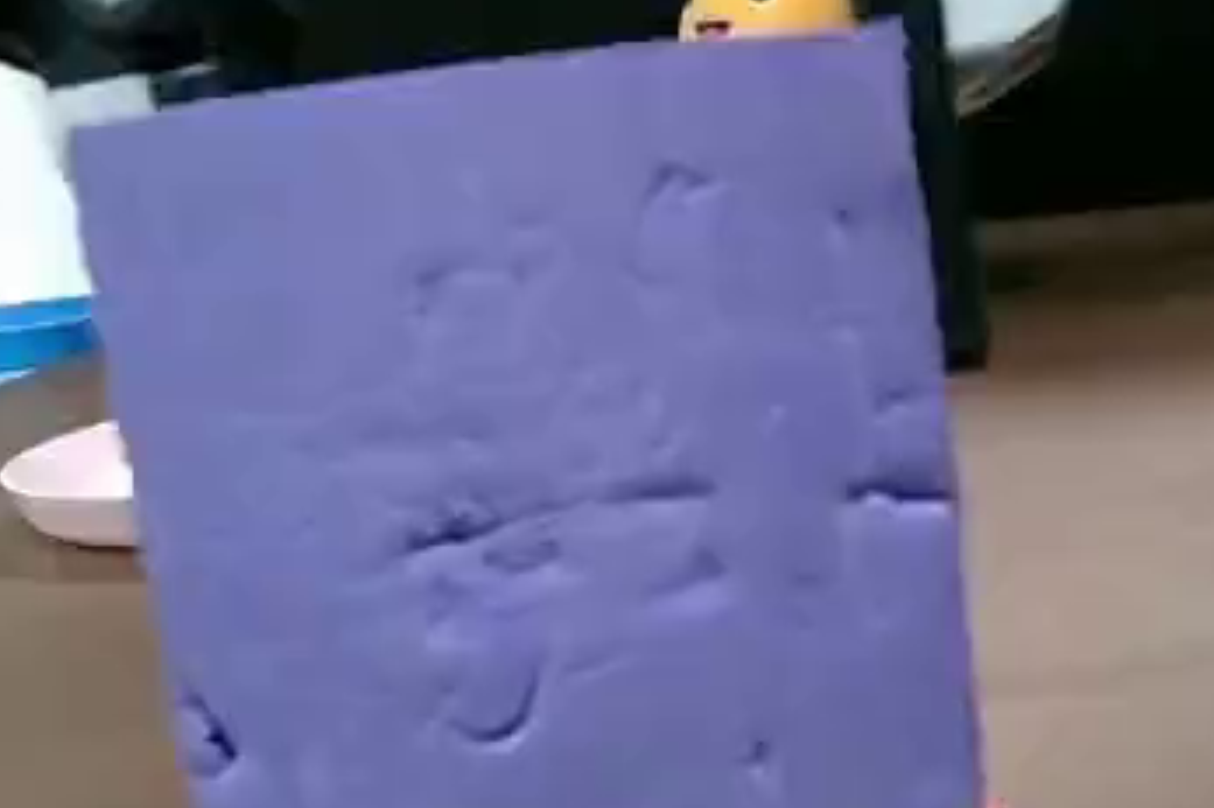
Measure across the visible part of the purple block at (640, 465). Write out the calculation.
Actual size ≈ 5.5 cm
Edge pixels: (146, 529), (944, 427)
Size in pixels = √((944 − 146)² + (529 − 427)²) = 804 px
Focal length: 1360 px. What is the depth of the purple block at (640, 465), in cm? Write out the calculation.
Distance from the camera = focal length × actual size ÷ size in pixels = 1360 × 5.5 ÷ 804 = 9.3 cm
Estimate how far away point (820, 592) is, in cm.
9.5
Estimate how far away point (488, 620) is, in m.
0.094
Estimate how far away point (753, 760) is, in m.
0.096
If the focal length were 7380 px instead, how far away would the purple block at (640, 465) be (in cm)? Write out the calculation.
Distance from the camera = focal length × actual size ÷ size in pixels = 7380 × 5.5 ÷ 804 = 50.5 cm
